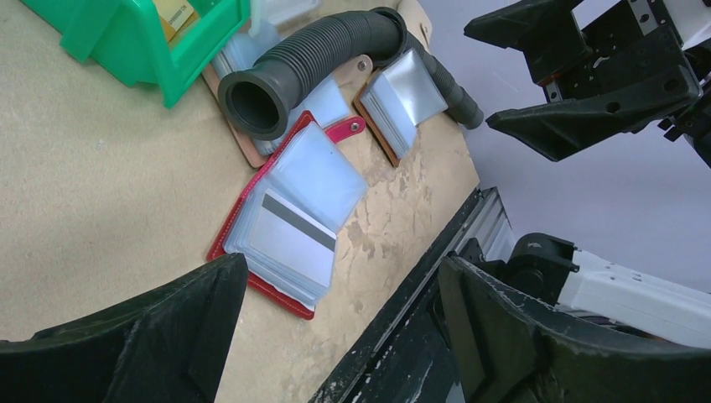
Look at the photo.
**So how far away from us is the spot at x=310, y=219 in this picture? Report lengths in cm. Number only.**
32.0

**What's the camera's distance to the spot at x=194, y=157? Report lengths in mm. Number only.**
266

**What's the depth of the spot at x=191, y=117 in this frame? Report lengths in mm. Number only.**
271

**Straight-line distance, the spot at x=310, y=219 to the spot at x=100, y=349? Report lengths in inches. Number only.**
10.0

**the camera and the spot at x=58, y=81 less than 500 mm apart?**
yes

